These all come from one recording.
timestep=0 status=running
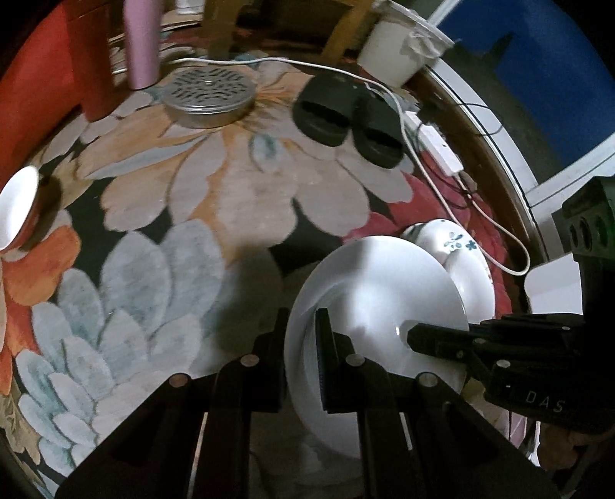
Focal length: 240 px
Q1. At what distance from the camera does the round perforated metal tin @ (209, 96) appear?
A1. 24.4 cm

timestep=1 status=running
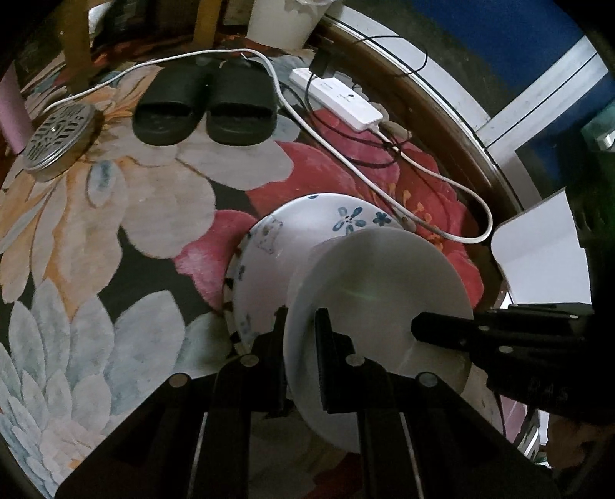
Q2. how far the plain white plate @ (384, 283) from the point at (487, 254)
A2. 42.2 cm

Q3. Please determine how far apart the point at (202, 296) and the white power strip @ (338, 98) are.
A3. 38.4 cm

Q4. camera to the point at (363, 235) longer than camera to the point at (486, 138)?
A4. no

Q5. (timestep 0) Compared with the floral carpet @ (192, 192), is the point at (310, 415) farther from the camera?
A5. no

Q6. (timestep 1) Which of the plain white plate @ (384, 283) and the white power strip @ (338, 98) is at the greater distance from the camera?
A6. the white power strip

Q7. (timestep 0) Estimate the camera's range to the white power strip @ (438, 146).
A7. 43.4 cm

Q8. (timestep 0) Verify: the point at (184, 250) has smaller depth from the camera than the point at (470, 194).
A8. yes

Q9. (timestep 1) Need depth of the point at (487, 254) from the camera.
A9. 39.3 cm

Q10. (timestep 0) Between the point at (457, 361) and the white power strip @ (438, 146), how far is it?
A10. 50.5 cm

